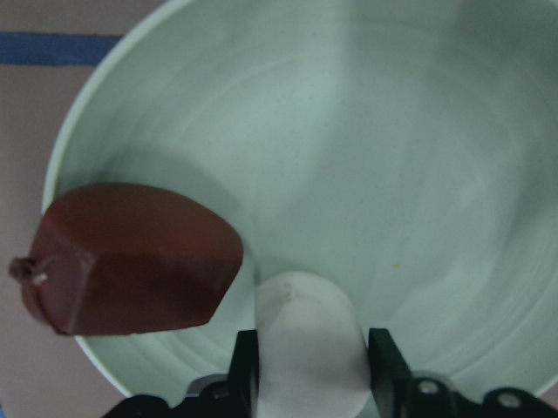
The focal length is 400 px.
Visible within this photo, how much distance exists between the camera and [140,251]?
10.6 centimetres

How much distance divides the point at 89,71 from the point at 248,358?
4.24 inches

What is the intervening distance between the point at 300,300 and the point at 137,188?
0.069 metres

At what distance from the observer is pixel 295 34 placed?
117 mm

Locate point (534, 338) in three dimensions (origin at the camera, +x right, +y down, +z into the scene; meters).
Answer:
(0.101, 0.051, 0.161)

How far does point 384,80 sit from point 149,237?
0.086 m

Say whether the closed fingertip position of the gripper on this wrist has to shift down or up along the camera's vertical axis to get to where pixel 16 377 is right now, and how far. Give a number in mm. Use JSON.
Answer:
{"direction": "down", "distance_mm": 24}

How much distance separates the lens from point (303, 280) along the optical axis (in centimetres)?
15.7

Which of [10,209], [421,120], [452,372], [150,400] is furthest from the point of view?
[452,372]

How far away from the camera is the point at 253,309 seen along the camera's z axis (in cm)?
17.0

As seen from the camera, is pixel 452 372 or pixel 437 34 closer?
pixel 437 34

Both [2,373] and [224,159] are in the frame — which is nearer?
[224,159]

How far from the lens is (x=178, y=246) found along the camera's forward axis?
115 mm

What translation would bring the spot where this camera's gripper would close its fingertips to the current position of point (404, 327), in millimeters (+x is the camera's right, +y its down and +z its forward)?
(40, -7, 14)

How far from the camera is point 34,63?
5.13 inches

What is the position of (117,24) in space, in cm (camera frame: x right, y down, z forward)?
(-5.1, -5.8, 12.5)

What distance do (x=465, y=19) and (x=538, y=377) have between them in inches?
5.48

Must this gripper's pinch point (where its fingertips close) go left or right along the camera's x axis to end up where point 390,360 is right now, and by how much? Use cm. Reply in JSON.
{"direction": "right", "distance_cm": 2.3}

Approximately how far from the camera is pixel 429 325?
17.4 cm

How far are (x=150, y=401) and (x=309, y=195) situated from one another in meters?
0.082

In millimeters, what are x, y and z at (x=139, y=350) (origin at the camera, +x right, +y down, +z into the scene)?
(-57, 56, 161)

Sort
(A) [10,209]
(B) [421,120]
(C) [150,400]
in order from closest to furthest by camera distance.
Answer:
1. (C) [150,400]
2. (B) [421,120]
3. (A) [10,209]

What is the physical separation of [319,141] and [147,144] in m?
0.057

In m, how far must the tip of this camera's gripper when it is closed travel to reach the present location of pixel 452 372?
0.067

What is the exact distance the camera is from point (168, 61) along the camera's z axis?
0.369 ft

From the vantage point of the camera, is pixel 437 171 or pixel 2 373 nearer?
pixel 437 171

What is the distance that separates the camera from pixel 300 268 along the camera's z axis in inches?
6.32
